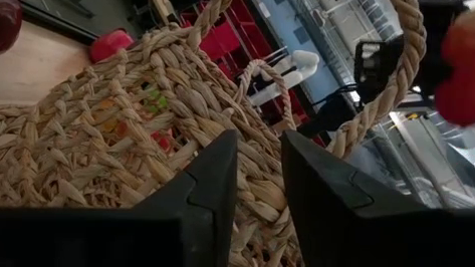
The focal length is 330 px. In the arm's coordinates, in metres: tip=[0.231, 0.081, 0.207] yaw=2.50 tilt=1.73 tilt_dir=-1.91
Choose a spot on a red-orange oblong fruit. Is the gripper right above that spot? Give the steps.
Red-orange oblong fruit: pixel (474, 65)
Going straight down, the gripper lands: below the image
Gap right in the image ~ 0.070 m
Gap up in the image ~ 0.205 m
Image right, in the arm's axes = (cos(yaw), sin(yaw)) = (cos(2.50), sin(2.50)) = (-0.801, 0.598)
Image up, in the arm's axes = (-sin(yaw), cos(yaw)) = (-0.598, -0.801)
Move = gap right * image right + gap up * image up = 0.070 * (-0.801, 0.598) + 0.205 * (-0.598, -0.801) = (-0.179, -0.122) m
Target = tip + move = (0.231, 0.081) + (-0.179, -0.122) = (0.052, -0.041) m
Length of the move = sqrt((-0.179)**2 + (-0.122)**2) = 0.217 m
Lined up (within 0.02 m)? 0.217 >= 0.02, so no
